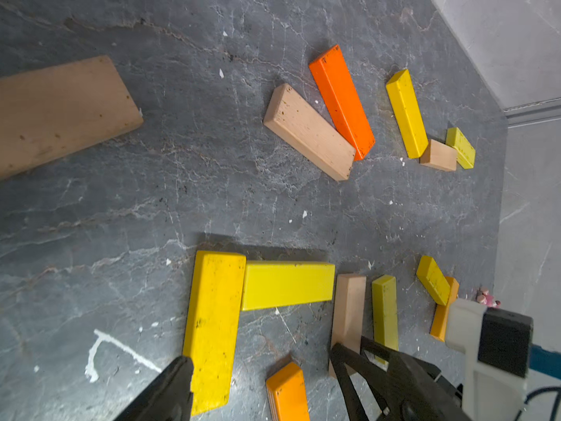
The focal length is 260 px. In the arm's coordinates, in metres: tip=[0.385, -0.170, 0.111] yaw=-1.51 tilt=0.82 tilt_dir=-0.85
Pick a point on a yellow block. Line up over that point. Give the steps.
Yellow block: pixel (220, 268)
Where the gripper would land: (206, 317)
Offset right in the picture: about 0.009 m
Offset up in the picture: about 0.026 m
Picture right, in the arm's axes = (cos(yaw), sin(yaw)) = (cos(-1.51), sin(-1.51)) = (0.061, -0.998)
Picture up, in the arm's axes = (-sin(yaw), cos(yaw)) = (0.998, 0.061)
Move = offset right * picture right + offset up * picture up = 0.009 * (0.061, -0.998) + 0.026 * (0.998, 0.061) = (0.026, -0.007) m
Target = tip + move = (0.385, -0.170) + (0.026, -0.007) = (0.411, -0.177) m
Length of the move = sqrt(0.026^2 + (-0.007)^2) = 0.027 m
Lined up to begin with (within 0.02 m)? 0.027 >= 0.02, so no
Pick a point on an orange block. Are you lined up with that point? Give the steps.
Orange block: pixel (330, 71)
Where the gripper would land: (206, 317)
Offset right in the picture: about 0.100 m
Offset up in the picture: about 0.166 m
Picture right, in the arm's axes = (cos(yaw), sin(yaw)) = (cos(-1.51), sin(-1.51)) = (0.061, -0.998)
Picture up, in the arm's axes = (-sin(yaw), cos(yaw)) = (0.998, 0.061)
Move = offset right * picture right + offset up * picture up = 0.100 * (0.061, -0.998) + 0.166 * (0.998, 0.061) = (0.172, -0.090) m
Target = tip + move = (0.385, -0.170) + (0.172, -0.090) = (0.557, -0.260) m
Length of the move = sqrt(0.172^2 + (-0.090)^2) = 0.194 m
Lined up (within 0.02 m)? 0.194 >= 0.02, so no
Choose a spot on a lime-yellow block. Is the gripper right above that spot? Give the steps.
Lime-yellow block: pixel (400, 90)
Where the gripper would land: (206, 317)
Offset right in the picture: about 0.211 m
Offset up in the picture: about 0.184 m
Picture right, in the arm's axes = (cos(yaw), sin(yaw)) = (cos(-1.51), sin(-1.51)) = (0.061, -0.998)
Picture up, in the arm's axes = (-sin(yaw), cos(yaw)) = (0.998, 0.061)
Move = offset right * picture right + offset up * picture up = 0.211 * (0.061, -0.998) + 0.184 * (0.998, 0.061) = (0.197, -0.199) m
Target = tip + move = (0.385, -0.170) + (0.197, -0.199) = (0.582, -0.369) m
Length of the move = sqrt(0.197^2 + (-0.199)^2) = 0.280 m
Lined up (within 0.02 m)? 0.280 >= 0.02, so no
